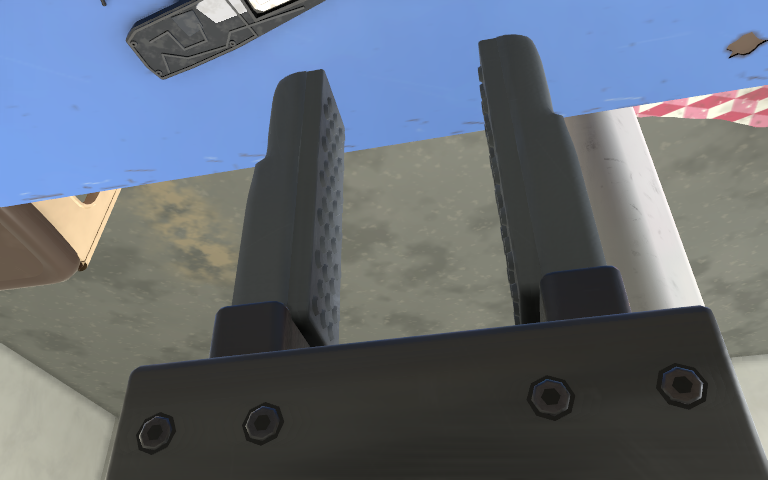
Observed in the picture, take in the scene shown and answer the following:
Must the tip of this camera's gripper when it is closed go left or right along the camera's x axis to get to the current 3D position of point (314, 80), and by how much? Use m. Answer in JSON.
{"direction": "left", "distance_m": 0.018}

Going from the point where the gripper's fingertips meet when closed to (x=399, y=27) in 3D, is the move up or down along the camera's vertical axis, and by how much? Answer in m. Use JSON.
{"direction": "up", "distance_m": 0.036}

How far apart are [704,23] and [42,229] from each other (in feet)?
2.60

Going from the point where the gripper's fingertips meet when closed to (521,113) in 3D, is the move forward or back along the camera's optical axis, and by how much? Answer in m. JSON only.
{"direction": "back", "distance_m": 0.023}

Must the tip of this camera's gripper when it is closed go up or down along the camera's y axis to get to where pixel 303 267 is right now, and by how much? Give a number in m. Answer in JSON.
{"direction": "down", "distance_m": 0.035}

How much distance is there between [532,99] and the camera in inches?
4.13

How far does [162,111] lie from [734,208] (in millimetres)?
1568

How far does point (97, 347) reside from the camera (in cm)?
203.9

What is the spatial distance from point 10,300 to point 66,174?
181.8 cm

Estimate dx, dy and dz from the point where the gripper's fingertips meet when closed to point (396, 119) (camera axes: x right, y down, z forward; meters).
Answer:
(0.000, -0.013, 0.103)

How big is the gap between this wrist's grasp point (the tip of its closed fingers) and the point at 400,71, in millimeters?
89

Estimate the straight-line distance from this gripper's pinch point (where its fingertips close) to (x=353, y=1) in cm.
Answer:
7.7

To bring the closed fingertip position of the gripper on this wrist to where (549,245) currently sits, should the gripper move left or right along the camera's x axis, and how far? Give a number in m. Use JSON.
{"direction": "right", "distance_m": 0.018}

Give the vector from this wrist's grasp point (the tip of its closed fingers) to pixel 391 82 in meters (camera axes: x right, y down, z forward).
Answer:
(-0.002, -0.023, 0.089)

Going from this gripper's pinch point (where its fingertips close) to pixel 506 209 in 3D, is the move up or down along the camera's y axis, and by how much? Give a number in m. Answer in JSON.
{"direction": "down", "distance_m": 0.026}

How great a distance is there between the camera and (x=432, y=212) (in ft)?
4.90

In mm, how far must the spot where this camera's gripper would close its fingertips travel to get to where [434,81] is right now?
93

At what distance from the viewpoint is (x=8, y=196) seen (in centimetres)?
26.1

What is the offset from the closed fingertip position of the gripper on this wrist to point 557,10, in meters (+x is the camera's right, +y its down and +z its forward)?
(0.049, -0.040, 0.067)

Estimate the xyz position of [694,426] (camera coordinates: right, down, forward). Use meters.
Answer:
(0.030, 0.018, 0.061)
